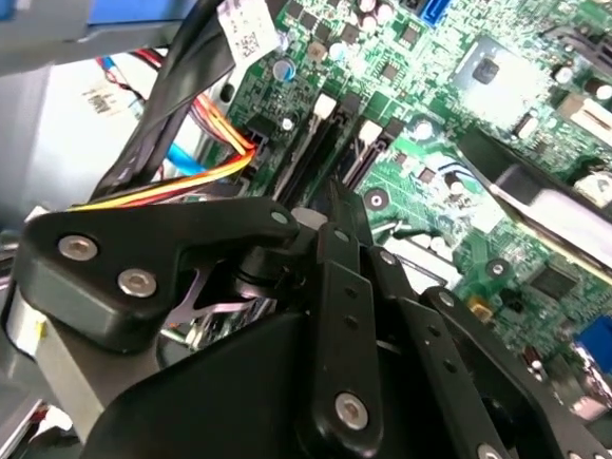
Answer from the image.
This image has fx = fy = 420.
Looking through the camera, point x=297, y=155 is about 18.3 cm away.
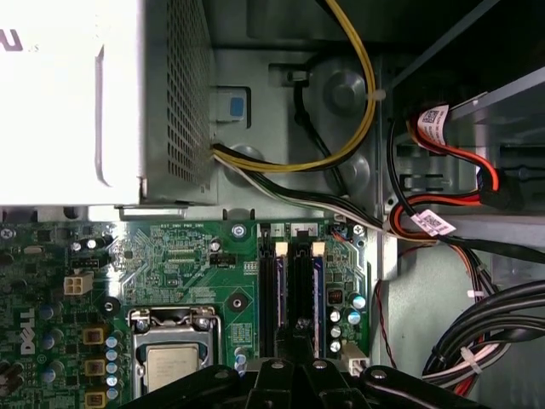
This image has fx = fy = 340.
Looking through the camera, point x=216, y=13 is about 16.8 cm away.
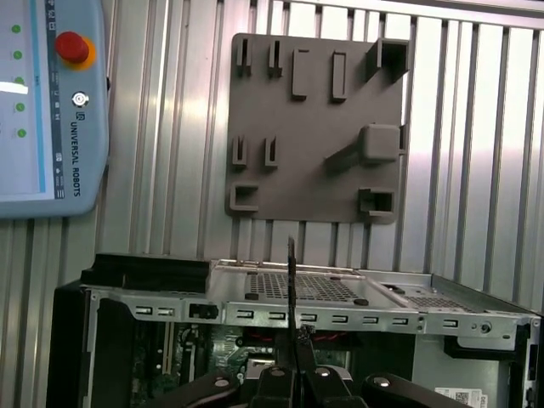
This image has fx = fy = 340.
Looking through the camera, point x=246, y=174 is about 39.2 cm away.
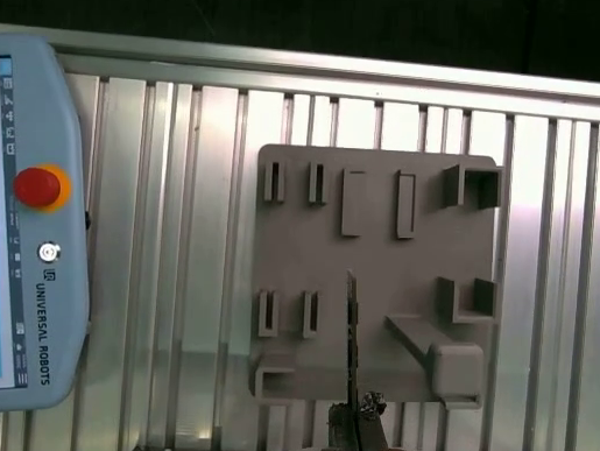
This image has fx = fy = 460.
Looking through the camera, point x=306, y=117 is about 40.0 cm away.
